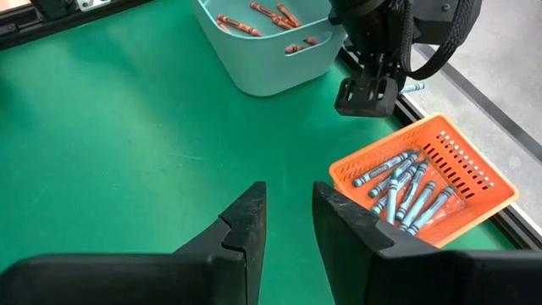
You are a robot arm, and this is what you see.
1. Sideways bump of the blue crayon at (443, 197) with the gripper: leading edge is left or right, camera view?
Right
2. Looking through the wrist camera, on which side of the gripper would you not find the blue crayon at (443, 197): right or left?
Left
